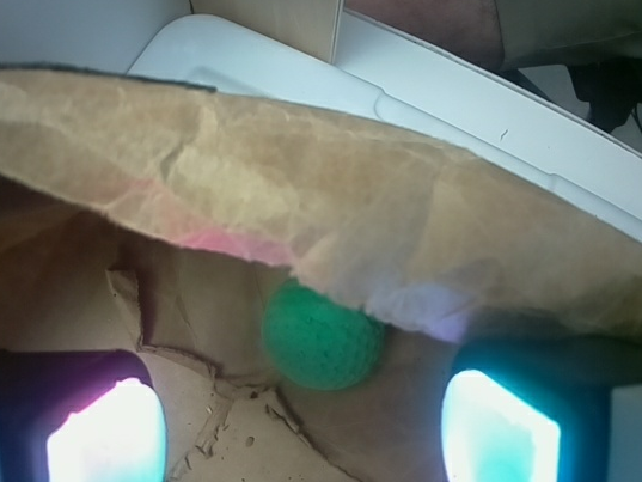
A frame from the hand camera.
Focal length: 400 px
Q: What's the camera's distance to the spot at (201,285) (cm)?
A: approximately 14.5 cm
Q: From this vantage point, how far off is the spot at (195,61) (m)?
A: approximately 0.176 m
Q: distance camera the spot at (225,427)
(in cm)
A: approximately 13.9 cm
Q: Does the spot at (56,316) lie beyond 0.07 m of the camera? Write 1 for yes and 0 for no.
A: 1
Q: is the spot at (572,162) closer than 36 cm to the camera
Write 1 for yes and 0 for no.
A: 1
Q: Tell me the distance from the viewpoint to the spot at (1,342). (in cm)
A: approximately 13.1 cm
